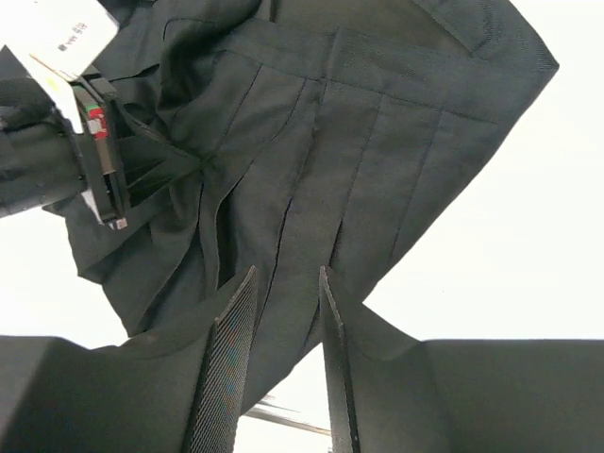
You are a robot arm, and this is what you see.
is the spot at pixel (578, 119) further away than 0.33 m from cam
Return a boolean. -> false
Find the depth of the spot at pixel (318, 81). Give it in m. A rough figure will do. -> 0.30 m
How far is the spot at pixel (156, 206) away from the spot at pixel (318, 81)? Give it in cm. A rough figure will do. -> 19 cm
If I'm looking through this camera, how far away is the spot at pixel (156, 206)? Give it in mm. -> 356 mm
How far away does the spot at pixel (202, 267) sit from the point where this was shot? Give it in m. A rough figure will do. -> 0.38 m
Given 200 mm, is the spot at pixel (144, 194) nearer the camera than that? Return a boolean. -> false
